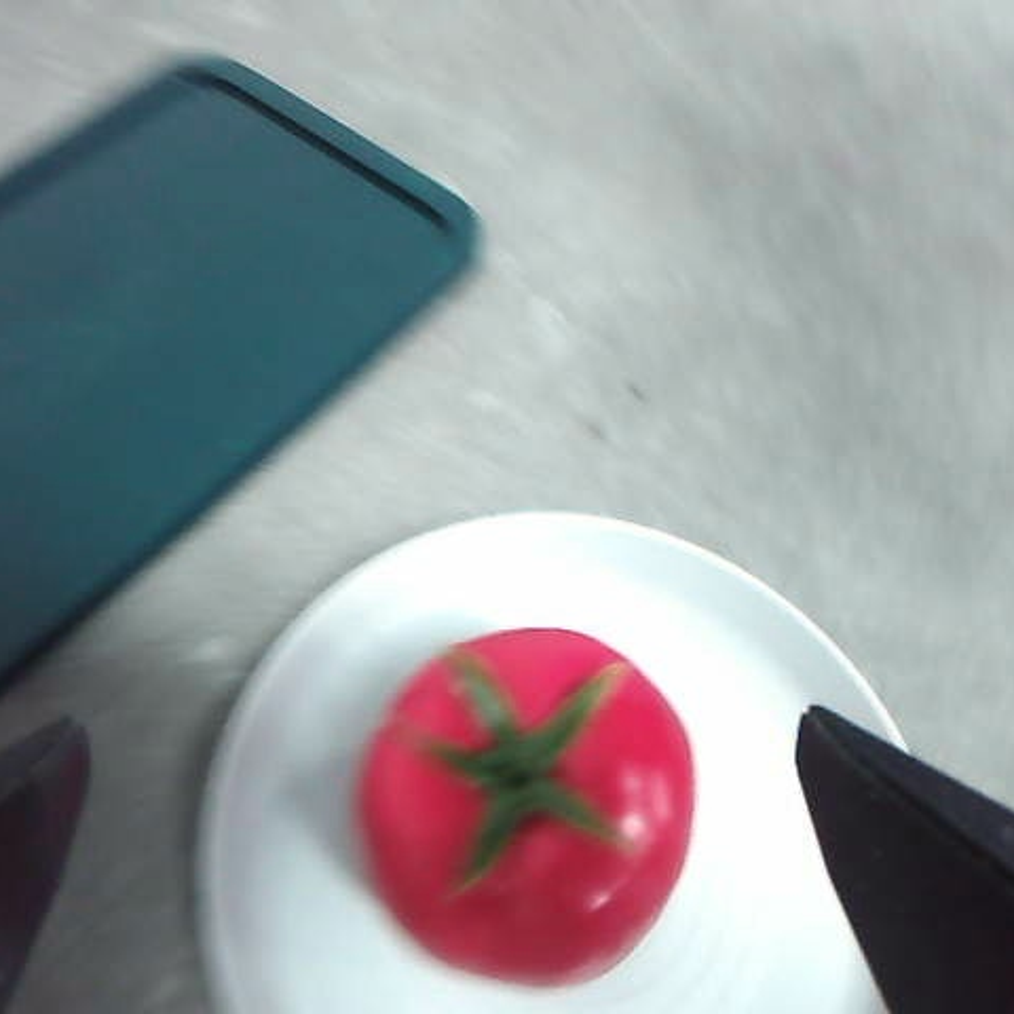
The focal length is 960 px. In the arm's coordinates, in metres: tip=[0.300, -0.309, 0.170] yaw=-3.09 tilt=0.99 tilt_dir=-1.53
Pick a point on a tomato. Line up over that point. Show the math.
Tomato: at (527, 791)
Going straight down, the gripper lands at: (450, 923)
Offset right in the image ≈ 0.016 m
Offset up in the image ≈ 0.023 m
Image right, in the arm's axes = (cos(yaw), sin(yaw)) = (cos(-3.09), sin(-3.09)) = (-0.999, -0.052)
Image up, in the arm's axes = (-sin(yaw), cos(yaw)) = (0.052, -0.999)
Move = offset right × image right + offset up × image up = 0.016 × (-0.999, -0.052) + 0.023 × (0.052, -0.999) = (-0.015, -0.024) m
Target = tip + move = (0.300, -0.309) + (-0.015, -0.024) = (0.285, -0.333) m
Length of the move = √((-0.015)² + (-0.024)²) = 0.028 m
Lined up to begin with (within 0.02 m)? 0.028 ≥ 0.02, so no
